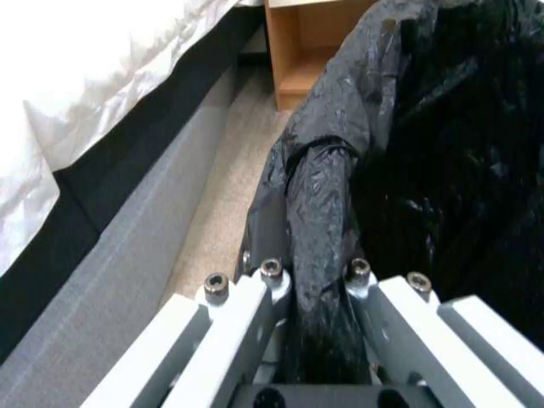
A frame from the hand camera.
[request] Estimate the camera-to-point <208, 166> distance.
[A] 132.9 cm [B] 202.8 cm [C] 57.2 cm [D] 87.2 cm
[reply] [D]
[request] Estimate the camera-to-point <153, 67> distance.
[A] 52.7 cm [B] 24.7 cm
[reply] [A]
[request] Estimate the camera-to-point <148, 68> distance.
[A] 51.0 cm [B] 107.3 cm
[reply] [A]
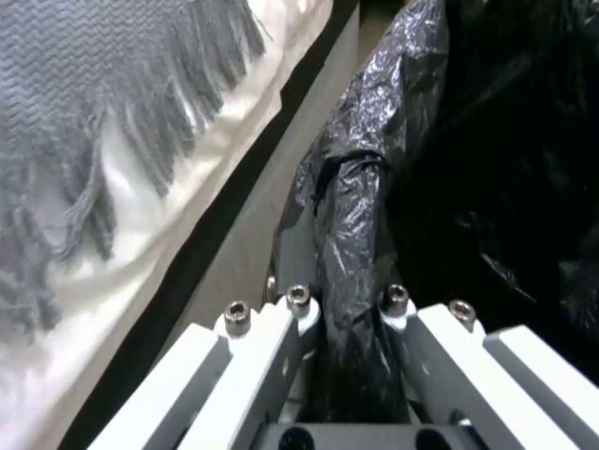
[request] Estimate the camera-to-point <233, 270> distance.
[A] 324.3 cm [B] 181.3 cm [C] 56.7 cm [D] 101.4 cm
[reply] [C]
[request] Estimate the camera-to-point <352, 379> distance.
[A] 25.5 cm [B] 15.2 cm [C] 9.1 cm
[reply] [C]
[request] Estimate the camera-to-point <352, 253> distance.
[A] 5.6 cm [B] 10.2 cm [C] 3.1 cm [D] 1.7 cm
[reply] [B]
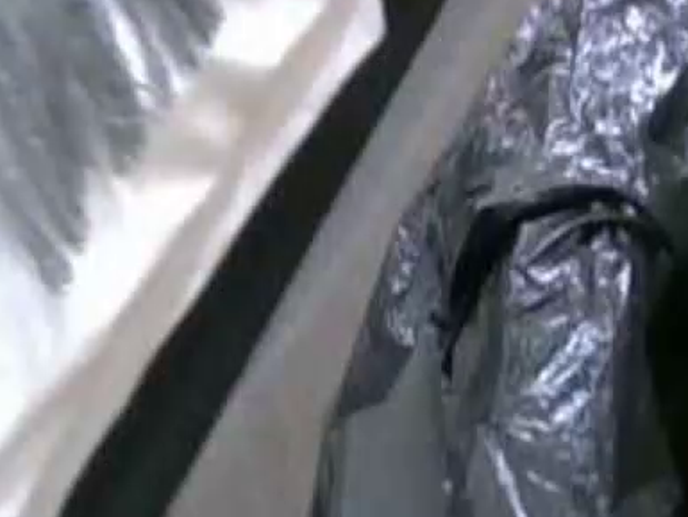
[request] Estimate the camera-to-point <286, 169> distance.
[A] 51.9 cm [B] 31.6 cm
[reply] [A]
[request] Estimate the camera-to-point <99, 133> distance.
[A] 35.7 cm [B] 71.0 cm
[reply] [A]
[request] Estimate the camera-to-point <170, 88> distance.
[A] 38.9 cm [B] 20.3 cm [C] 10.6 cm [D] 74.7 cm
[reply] [A]
